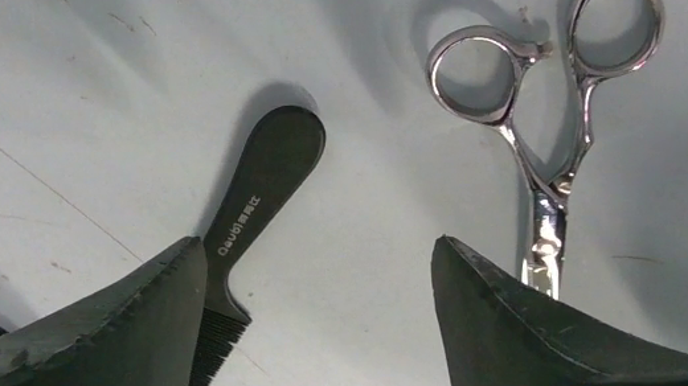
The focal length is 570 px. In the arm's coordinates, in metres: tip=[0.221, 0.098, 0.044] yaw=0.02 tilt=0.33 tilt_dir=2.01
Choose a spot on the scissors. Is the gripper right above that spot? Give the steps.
Scissors: pixel (544, 257)
Where the gripper would land: (335, 180)
Error right in the image ≈ 0.067 m
Error up in the image ≈ -0.021 m
Image right, in the arm's axes = (cos(yaw), sin(yaw)) = (cos(0.02), sin(0.02)) = (1.000, 0.020)
Image up, in the arm's axes = (-sin(yaw), cos(yaw)) = (-0.020, 1.000)
Move = error right × image right + error up × image up = 0.067 × (1.000, 0.020) + (-0.021) × (-0.020, 1.000) = (0.067, -0.020) m
Target = tip + move = (0.221, 0.098) + (0.067, -0.020) = (0.288, 0.078) m
Length of the move = √(0.067² + (-0.020)²) = 0.070 m
Lined up (within 0.02 m)? 0.070 ≥ 0.02, so no
